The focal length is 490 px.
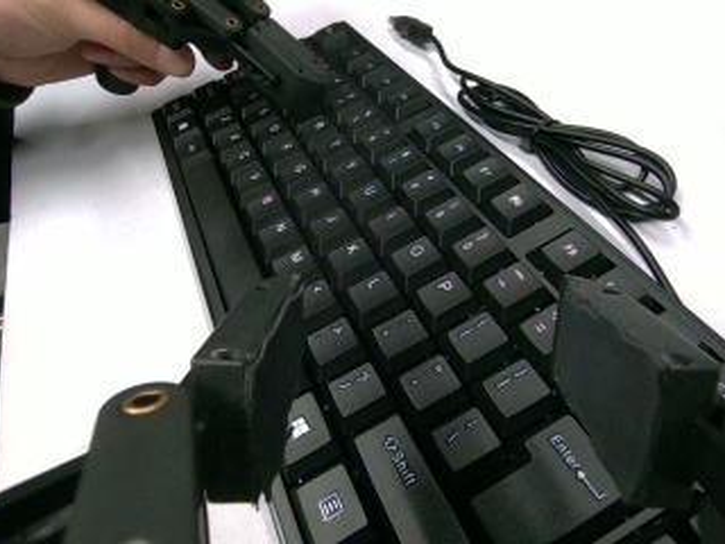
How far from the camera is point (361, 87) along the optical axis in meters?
0.249

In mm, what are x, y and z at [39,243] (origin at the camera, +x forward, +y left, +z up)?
(258, 166, 15)

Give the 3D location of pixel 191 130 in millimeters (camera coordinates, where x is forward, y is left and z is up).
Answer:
(260, 89, 74)

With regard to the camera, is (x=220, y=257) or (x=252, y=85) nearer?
(x=220, y=257)

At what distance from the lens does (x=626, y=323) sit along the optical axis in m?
0.075

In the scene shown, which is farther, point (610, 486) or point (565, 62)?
point (565, 62)

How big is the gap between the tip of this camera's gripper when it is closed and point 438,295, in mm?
46

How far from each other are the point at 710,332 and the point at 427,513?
0.089 metres

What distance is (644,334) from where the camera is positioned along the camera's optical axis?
0.233 ft

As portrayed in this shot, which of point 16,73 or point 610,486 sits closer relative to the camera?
point 610,486

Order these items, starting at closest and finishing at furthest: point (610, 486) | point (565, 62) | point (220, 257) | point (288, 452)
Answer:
point (610, 486), point (288, 452), point (220, 257), point (565, 62)

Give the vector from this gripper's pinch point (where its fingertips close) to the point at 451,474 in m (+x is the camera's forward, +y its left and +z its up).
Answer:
(0.012, -0.010, -0.045)

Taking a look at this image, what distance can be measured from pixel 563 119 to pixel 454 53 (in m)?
0.090

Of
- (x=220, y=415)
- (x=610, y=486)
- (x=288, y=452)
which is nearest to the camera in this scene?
(x=220, y=415)

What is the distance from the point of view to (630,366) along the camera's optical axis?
2.76 inches

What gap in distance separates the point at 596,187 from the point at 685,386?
0.143 m

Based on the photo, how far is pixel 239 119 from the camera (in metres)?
0.261

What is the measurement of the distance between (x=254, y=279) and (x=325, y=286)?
2.9 centimetres

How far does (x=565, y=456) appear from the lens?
11.9 centimetres

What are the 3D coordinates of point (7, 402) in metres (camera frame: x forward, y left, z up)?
(0.197, 0.139, -0.051)

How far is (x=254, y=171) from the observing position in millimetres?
223

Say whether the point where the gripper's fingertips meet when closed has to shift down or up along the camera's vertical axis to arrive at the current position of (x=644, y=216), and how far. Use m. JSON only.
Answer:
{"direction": "up", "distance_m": 0.026}

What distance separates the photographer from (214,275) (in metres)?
0.195

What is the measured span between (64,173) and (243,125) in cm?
12.2

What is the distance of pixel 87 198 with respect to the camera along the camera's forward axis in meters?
0.273

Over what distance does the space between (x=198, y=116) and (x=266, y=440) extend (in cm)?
23.7

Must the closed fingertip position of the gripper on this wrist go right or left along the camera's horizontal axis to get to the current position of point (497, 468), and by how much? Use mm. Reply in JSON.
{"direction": "right", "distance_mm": 22}
